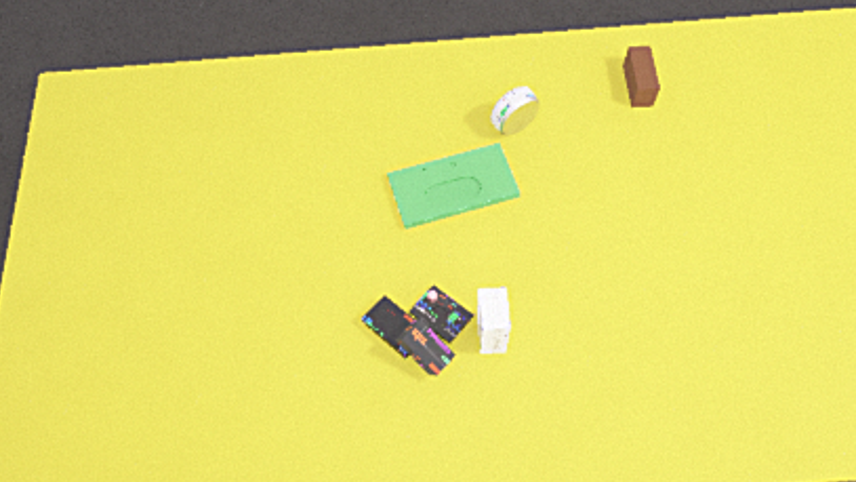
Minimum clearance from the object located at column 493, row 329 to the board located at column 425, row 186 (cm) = 18.6
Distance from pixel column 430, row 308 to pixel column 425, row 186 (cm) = 22.2
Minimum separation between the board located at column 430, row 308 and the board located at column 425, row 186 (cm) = 11.4
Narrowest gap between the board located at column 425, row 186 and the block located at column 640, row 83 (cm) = 25.7
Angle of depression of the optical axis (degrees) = 62
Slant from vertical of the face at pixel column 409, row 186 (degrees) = 90
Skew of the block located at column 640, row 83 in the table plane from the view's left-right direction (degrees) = 87
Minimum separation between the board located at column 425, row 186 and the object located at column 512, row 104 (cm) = 1.5
